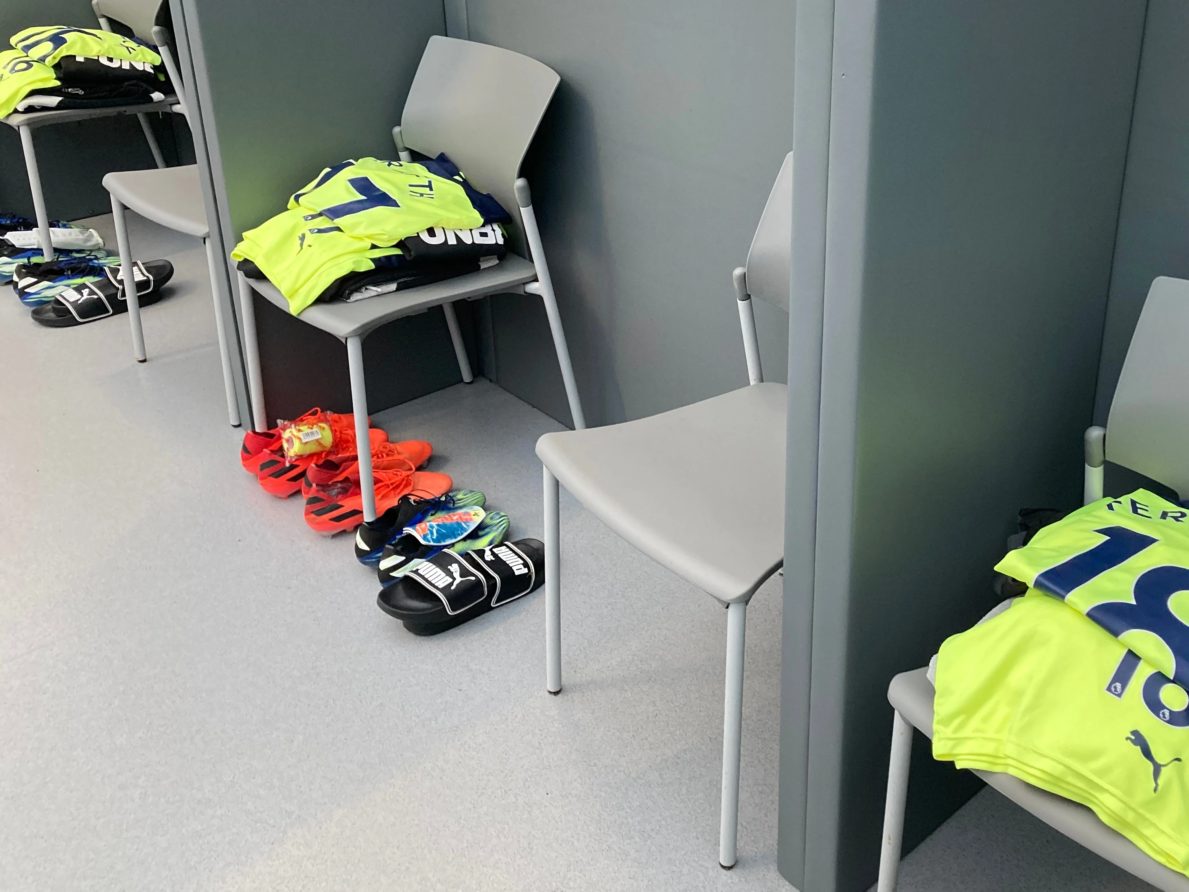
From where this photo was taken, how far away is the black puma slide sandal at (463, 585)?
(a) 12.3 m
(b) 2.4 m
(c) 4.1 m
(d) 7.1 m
b
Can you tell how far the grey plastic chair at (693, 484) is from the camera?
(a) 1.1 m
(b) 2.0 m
b
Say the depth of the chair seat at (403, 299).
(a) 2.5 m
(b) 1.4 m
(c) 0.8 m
a
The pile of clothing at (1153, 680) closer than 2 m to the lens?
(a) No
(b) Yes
b
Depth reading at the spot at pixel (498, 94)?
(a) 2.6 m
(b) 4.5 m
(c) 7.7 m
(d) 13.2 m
a
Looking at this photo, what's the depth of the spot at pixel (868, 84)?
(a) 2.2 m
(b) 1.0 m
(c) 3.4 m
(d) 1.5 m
d
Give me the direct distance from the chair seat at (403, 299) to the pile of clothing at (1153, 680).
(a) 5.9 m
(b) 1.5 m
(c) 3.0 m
b
